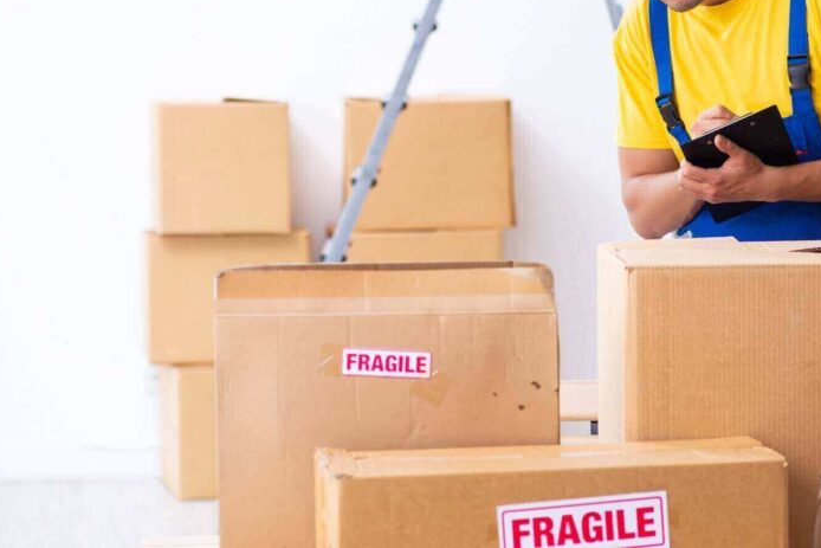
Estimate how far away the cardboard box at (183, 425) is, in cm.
751.9
